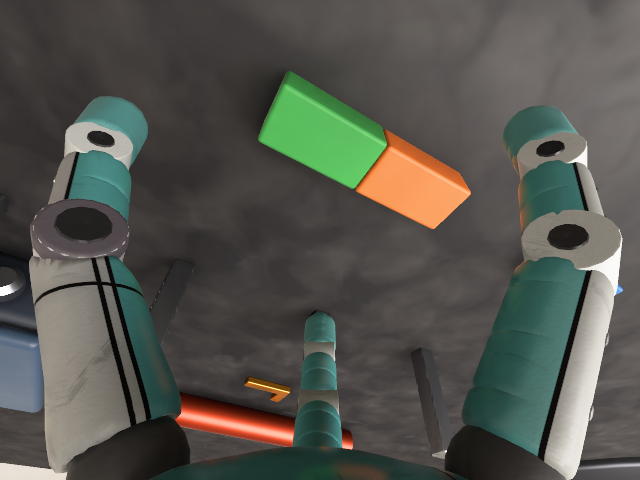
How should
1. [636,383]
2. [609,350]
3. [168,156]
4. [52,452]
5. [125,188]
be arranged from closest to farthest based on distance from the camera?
[52,452], [125,188], [168,156], [609,350], [636,383]

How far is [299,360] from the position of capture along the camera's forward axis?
33.9 cm

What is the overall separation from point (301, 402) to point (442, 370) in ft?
0.93

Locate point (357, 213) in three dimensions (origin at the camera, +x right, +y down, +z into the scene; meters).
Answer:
(0.024, -0.017, 0.205)

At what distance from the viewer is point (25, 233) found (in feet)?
0.73

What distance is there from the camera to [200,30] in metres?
0.14

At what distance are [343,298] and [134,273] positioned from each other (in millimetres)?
167

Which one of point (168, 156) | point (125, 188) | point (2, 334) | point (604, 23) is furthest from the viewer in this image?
point (2, 334)

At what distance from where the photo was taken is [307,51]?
143mm

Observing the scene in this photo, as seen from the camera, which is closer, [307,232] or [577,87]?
[577,87]

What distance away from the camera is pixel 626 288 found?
0.821ft

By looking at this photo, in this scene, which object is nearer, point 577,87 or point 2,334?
point 577,87

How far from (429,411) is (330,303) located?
128 millimetres

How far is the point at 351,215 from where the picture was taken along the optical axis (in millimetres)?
206

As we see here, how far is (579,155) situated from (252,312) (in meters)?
0.26

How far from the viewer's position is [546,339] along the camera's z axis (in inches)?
1.95

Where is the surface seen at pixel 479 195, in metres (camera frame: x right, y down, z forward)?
(0.097, -0.027, 0.194)

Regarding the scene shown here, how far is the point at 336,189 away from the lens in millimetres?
193

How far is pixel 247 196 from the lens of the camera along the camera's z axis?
0.647ft

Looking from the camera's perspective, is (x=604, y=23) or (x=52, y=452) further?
(x=604, y=23)

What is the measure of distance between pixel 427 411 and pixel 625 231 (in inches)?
7.92

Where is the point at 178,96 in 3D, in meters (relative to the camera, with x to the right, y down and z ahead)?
(-0.070, -0.071, 0.157)

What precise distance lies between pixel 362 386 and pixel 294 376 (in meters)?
0.08
